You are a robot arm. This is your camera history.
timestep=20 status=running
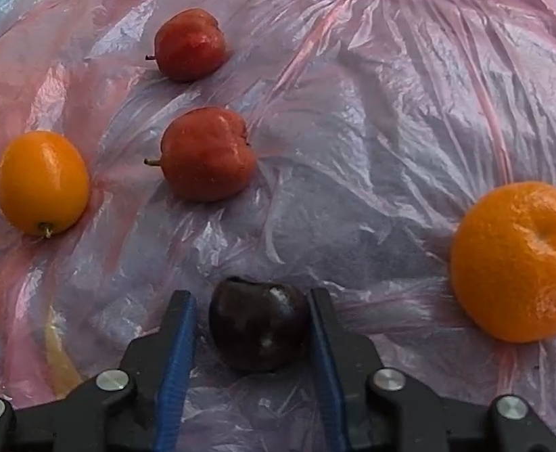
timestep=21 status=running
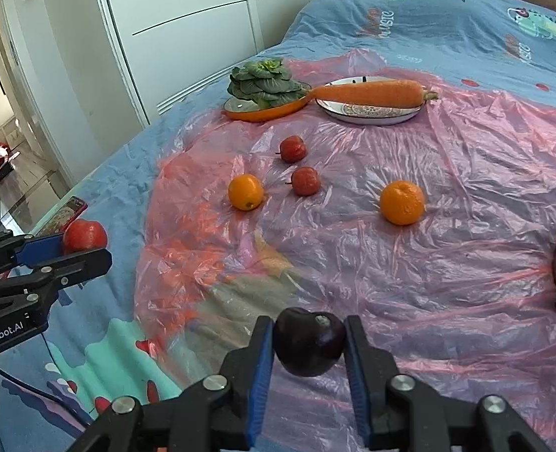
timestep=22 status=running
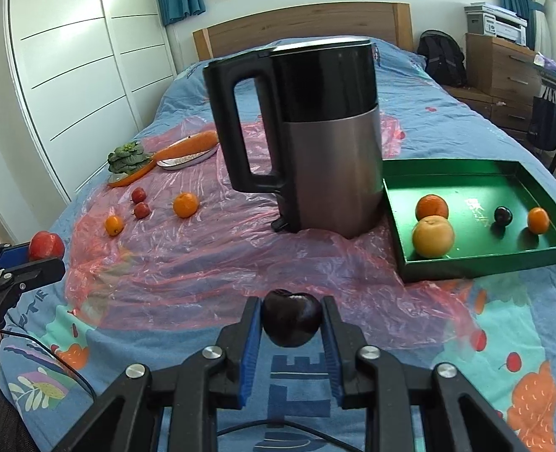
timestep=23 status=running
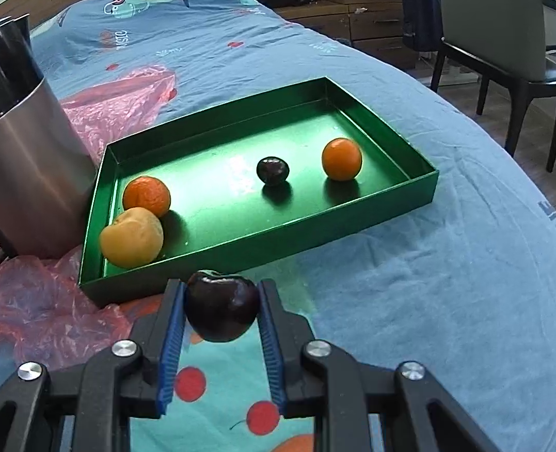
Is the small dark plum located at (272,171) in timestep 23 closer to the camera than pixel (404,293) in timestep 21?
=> No
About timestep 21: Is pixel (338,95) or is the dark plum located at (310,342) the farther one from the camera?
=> Pixel (338,95)
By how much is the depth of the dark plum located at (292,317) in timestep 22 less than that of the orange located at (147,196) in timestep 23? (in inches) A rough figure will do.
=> 6 inches
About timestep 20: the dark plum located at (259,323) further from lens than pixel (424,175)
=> No
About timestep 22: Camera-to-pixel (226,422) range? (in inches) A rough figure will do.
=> About 7 inches
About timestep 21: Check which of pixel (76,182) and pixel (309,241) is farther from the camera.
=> Pixel (76,182)
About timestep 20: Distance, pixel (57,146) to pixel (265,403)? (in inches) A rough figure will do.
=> About 5 inches
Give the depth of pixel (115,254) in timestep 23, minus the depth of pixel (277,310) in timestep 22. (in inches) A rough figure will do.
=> 4 inches
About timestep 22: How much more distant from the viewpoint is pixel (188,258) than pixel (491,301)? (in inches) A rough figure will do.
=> About 6 inches
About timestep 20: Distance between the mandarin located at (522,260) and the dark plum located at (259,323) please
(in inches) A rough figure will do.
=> About 3 inches
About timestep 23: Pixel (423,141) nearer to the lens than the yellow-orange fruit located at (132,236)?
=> No
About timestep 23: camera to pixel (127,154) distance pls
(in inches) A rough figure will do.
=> About 14 inches
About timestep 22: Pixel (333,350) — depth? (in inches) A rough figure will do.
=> About 3 inches
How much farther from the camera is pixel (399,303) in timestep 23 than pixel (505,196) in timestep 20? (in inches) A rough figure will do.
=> 4 inches
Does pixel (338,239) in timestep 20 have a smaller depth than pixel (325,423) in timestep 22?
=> Yes
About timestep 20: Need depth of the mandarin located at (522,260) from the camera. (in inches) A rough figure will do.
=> About 4 inches
